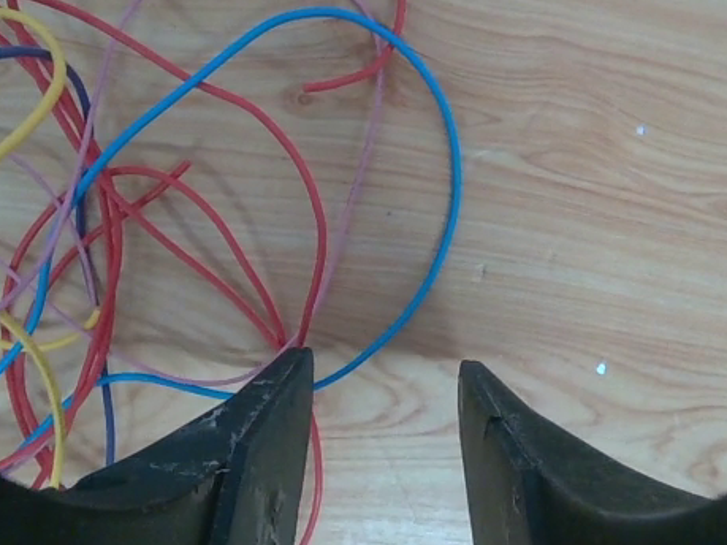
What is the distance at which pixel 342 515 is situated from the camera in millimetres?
165

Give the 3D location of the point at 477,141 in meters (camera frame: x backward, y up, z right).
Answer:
(-0.150, 0.032, 0.028)

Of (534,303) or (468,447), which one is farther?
(534,303)

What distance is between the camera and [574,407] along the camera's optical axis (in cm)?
16.1

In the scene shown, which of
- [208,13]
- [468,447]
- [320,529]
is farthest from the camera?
[320,529]

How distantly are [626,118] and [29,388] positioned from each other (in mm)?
164

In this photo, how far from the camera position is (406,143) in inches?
5.90

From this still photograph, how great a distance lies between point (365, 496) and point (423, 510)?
17 mm

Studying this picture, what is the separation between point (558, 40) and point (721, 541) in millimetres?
134

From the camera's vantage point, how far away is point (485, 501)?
0.101 metres

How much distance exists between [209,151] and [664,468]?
145 millimetres

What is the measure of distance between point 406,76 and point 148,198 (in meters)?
0.068

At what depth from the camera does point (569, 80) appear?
0.148 metres

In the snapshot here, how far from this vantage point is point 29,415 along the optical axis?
157mm

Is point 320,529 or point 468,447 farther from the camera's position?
point 320,529

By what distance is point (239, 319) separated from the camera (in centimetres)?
15.6

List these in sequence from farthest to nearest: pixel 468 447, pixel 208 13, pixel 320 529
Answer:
pixel 320 529, pixel 208 13, pixel 468 447

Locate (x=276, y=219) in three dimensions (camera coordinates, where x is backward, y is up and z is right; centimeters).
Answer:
(-15.2, 1.3, -2.1)

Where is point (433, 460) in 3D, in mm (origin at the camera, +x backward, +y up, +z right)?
(-163, -50, 19)

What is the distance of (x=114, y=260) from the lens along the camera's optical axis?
0.485 feet

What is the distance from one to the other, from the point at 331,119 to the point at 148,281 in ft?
0.196

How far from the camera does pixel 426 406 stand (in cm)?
16.0
